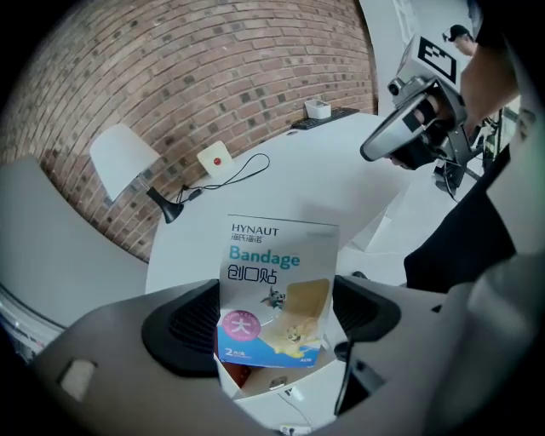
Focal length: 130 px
<question>depth check: the point at (307, 142) beyond the point at (330, 208)?</question>
<answer>Yes</answer>
<question>The point at (195, 253) vs the point at (331, 243), which is nearer the lens?</question>
<answer>For the point at (195, 253) versus the point at (331, 243), closer to the camera is the point at (331, 243).</answer>
<question>What distance separates the point at (355, 193) from the camera in mm? Roughly is fine.</question>
<answer>The distance from the camera to the point at (355, 193) is 240 mm.</answer>
<question>What's the distance to the point at (272, 255) from the camera position in mm? Roughly is fine.</question>
<answer>The camera sees the point at (272, 255) at a depth of 95 mm.</answer>
<question>what's the real distance the point at (282, 306) to the point at (272, 255)
Measure in mm. Roughly is fine.</question>
<answer>Taking depth into account, the point at (282, 306) and the point at (272, 255) are 43 mm apart.</answer>
<question>What is the depth value of the point at (282, 306) in mm? Roughly is fine.</question>
<answer>The distance from the camera to the point at (282, 306) is 88 mm.</answer>
